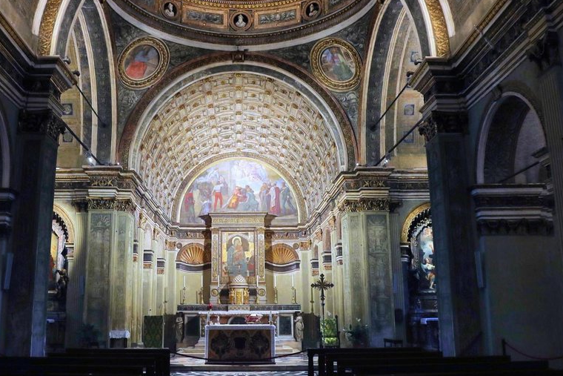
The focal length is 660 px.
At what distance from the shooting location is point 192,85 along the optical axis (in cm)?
2489

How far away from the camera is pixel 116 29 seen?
21408 mm

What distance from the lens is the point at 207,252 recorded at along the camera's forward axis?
124ft

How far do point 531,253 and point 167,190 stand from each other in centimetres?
2349

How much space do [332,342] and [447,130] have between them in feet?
42.1

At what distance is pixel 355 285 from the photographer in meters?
22.9

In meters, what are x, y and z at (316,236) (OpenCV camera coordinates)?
(1.71, 2.40, 33.08)

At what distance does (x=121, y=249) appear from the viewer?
74.0ft

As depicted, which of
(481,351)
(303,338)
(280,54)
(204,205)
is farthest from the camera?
(204,205)

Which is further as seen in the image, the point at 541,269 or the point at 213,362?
the point at 213,362

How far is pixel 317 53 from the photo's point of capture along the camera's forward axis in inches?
908

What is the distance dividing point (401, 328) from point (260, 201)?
56.0 ft

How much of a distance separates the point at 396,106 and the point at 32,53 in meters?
13.3

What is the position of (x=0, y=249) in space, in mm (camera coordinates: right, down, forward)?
(-5191, 1140, 11958)

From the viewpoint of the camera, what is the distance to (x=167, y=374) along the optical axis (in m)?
12.6

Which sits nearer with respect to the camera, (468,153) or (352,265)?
(468,153)

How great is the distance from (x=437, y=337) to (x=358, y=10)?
11.1 meters

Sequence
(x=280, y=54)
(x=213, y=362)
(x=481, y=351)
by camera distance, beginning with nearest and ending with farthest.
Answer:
(x=481, y=351) < (x=213, y=362) < (x=280, y=54)

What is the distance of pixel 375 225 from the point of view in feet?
75.1

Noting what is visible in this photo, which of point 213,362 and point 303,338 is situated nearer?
point 213,362

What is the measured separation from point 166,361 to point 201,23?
14011 millimetres

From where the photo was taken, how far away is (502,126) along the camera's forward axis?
1268 cm

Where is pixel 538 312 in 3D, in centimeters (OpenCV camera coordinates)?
(465, 225, 1253)
